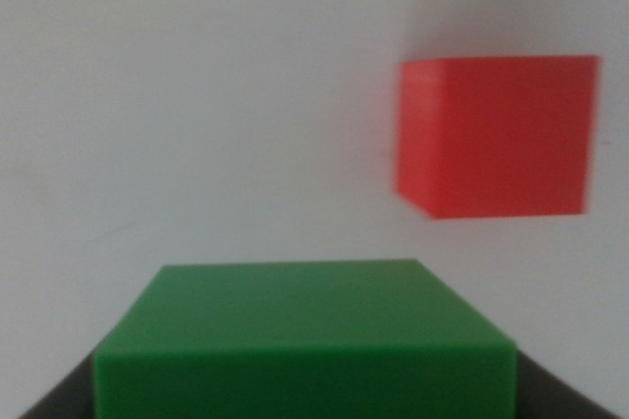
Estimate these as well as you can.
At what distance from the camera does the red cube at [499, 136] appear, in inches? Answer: 7.2 inches.
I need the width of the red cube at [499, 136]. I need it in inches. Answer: 2.4 inches.
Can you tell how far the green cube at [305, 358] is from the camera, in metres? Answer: 0.093 metres.
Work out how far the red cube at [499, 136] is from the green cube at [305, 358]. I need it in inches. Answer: 4.5 inches.
